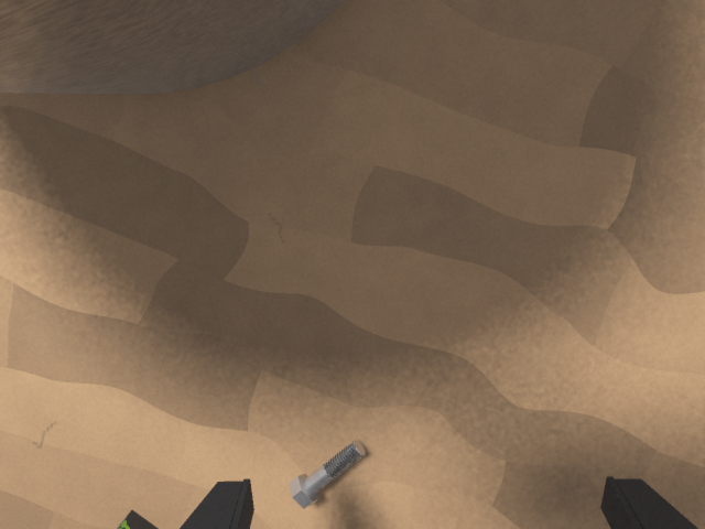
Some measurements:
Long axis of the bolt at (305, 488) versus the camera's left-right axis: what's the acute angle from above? around 42°
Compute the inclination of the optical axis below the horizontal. around 78°
